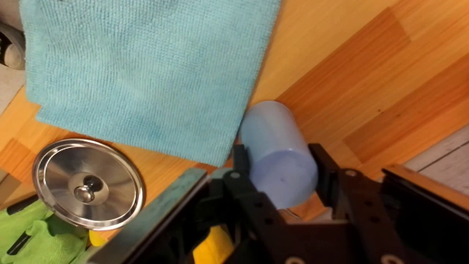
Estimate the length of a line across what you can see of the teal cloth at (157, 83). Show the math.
True span ≈ 16.5 cm
Opposite edges: (26, 83), (254, 83)
Span in pixels = 254 - 26 = 228 px
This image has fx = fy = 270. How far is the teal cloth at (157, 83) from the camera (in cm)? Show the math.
Depth = focal length * true span / span in pixels = 270 * 16.5 / 228 = 19.5 cm
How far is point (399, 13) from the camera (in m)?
0.170
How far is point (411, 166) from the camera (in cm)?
21.5
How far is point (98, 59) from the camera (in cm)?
18.5
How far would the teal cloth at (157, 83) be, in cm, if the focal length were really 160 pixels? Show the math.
Depth = focal length * true span / span in pixels = 160 * 16.5 / 228 = 11.6 cm
